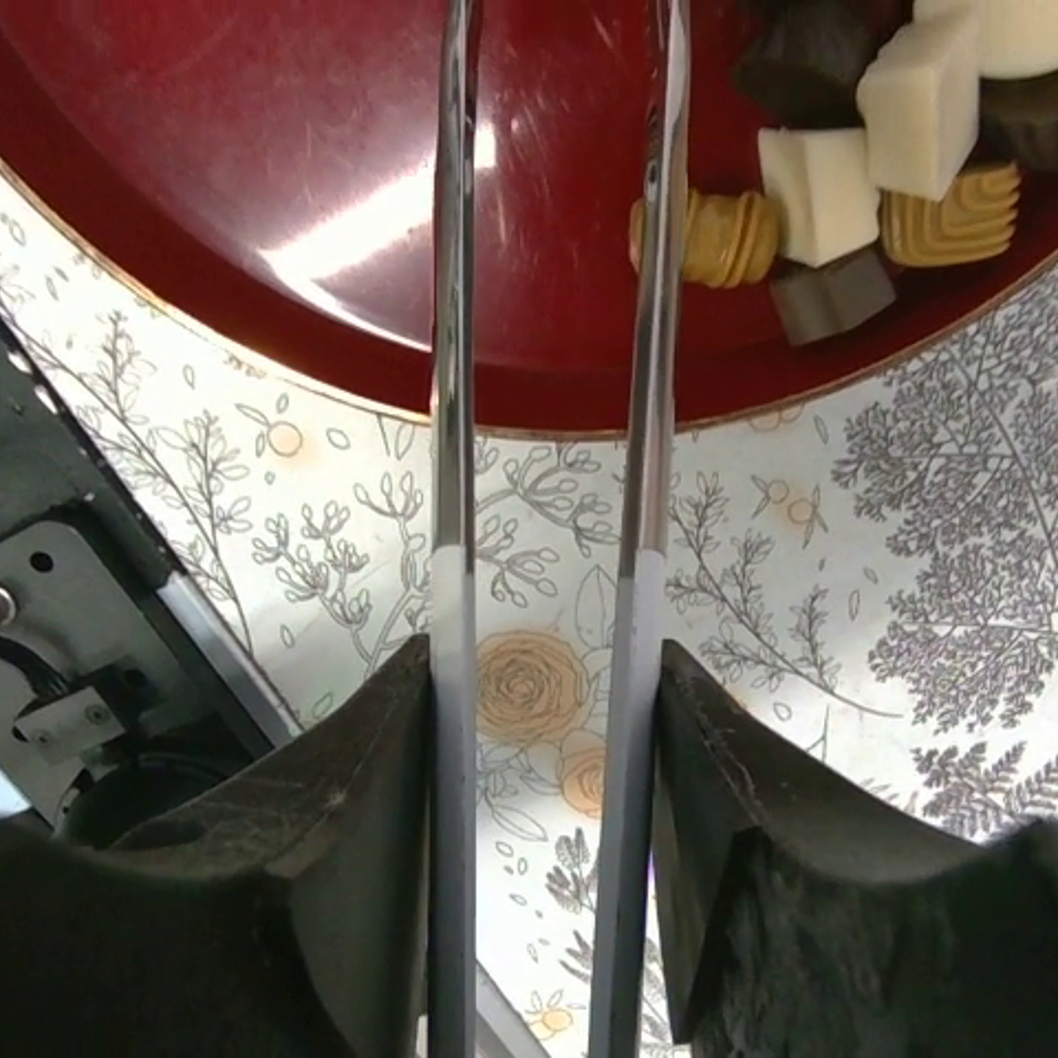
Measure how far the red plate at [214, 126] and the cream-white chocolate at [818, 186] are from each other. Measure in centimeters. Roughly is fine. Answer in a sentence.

Measured point to point, the red plate at [214, 126] and the cream-white chocolate at [818, 186] are 13 cm apart.

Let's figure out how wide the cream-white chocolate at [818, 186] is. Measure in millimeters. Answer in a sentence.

To fit around the cream-white chocolate at [818, 186], the fingers should spread 20 mm.

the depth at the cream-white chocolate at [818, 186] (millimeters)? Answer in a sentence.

The camera sees the cream-white chocolate at [818, 186] at a depth of 195 mm.

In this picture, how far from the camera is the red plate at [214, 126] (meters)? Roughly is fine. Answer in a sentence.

From where the picture was taken, the red plate at [214, 126] is about 0.21 m away.

